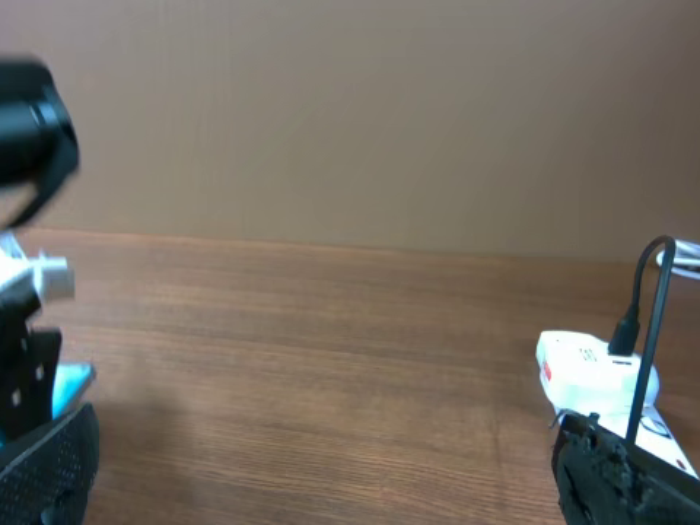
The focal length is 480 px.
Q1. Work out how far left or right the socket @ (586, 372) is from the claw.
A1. About 0.174 m right.

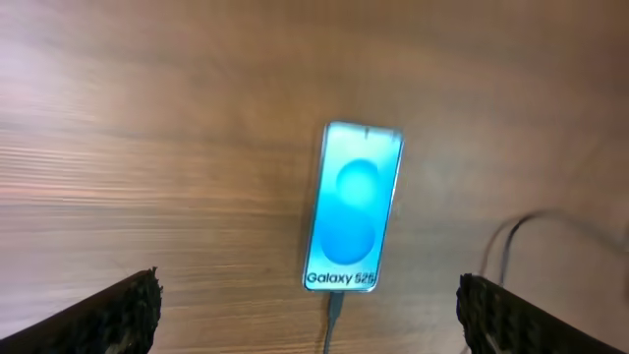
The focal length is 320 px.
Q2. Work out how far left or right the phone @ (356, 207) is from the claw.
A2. About 0.036 m right.

